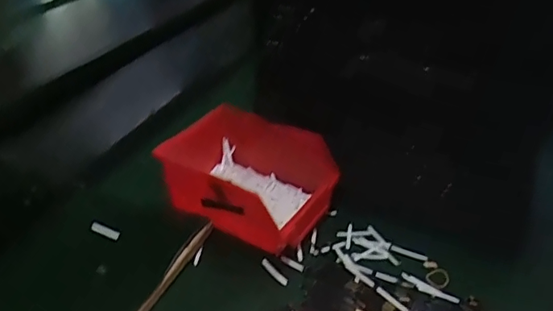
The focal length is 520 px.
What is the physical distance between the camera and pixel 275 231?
43.4 cm

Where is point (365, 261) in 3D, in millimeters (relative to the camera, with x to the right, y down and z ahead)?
(78, 92, 455)

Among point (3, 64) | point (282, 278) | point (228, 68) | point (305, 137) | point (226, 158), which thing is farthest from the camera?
point (3, 64)

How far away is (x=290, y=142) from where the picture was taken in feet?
1.670

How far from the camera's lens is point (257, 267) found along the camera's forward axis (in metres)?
0.450

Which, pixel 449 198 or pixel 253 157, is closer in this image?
pixel 449 198

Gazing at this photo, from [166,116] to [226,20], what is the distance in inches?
7.22

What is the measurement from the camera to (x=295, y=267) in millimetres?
450

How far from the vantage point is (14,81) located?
1.411 meters

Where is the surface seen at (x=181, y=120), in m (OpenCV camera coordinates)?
(-0.149, -0.055, 0.816)

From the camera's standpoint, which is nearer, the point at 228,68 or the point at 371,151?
the point at 371,151

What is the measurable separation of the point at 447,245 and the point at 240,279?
7.72 inches

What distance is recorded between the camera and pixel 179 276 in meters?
0.443

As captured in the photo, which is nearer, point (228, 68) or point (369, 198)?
point (369, 198)

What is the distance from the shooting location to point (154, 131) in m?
0.861

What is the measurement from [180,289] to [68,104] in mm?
725

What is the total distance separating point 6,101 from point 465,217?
4.356ft

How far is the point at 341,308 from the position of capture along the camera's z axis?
407 mm

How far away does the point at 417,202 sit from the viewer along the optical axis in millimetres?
485

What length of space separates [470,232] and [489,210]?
0.027m

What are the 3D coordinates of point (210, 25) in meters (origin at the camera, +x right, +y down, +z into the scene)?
(-0.110, -0.217, 0.866)

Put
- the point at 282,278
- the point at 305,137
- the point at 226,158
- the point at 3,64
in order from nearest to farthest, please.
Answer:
the point at 282,278, the point at 305,137, the point at 226,158, the point at 3,64

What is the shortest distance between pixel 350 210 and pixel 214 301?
0.161m
